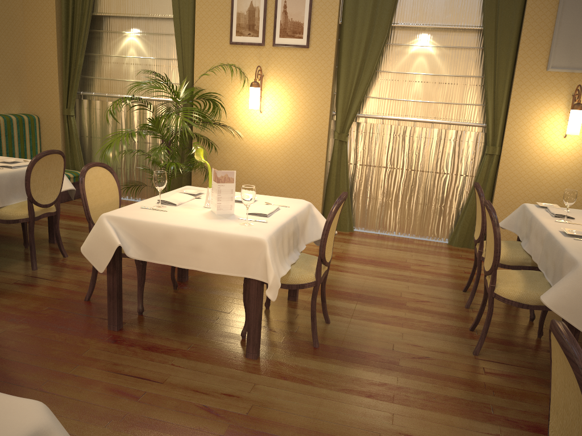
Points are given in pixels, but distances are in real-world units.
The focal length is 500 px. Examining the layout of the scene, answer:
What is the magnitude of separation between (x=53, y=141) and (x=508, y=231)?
5688 mm

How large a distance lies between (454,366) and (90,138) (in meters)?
5.50

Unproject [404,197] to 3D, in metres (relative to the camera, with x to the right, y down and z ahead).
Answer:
(1.30, -0.23, 5.75)

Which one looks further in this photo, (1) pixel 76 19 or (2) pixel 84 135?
(2) pixel 84 135

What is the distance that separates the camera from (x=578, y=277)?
8.56ft

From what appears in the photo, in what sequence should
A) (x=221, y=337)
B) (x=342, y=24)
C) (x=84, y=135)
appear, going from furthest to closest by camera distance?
(x=84, y=135), (x=342, y=24), (x=221, y=337)

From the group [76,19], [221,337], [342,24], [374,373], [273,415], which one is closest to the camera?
[273,415]

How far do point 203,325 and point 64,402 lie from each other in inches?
40.8

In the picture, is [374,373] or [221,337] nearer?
[374,373]

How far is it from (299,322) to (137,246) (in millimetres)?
1213

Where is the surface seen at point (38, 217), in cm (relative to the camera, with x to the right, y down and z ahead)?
(-202, 0, 403)

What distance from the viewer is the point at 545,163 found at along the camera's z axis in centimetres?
513

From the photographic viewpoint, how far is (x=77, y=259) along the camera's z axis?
4351 millimetres

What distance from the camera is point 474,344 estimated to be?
10.9 ft

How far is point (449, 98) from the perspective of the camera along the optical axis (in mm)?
5458

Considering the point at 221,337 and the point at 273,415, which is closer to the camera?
the point at 273,415

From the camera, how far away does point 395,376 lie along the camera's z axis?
2.85m

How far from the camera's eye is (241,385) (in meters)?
2.66

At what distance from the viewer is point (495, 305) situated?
13.1 feet

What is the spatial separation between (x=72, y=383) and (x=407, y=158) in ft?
13.8

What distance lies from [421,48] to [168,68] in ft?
9.92

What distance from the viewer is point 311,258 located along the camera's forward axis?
3268mm

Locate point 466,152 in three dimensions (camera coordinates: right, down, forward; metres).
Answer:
(1.91, -0.71, 5.49)
